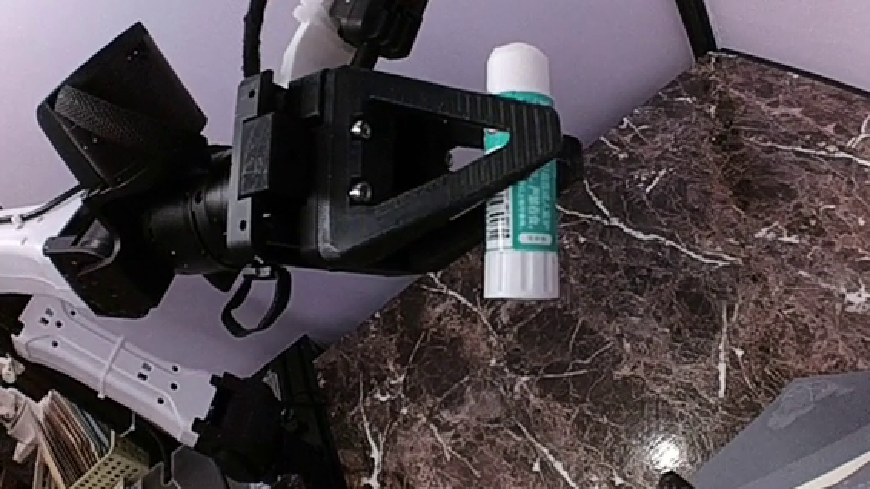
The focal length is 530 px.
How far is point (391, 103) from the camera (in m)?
0.165
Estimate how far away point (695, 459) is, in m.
0.342
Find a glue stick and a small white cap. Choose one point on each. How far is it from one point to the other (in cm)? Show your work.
Glue stick: at (520, 212), depth ~ 15.7 cm
Small white cap: at (517, 65), depth ~ 16.6 cm
Gap in the image plane ~ 4.9 cm
Depth gap = 16.6 - 15.7 = 0.9 cm
Straight-line distance = sqrt(gap in the image plane**2 + depth gap**2) = sqrt(4.9**2 + 0.9**2) = 5.0 cm
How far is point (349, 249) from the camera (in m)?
0.158
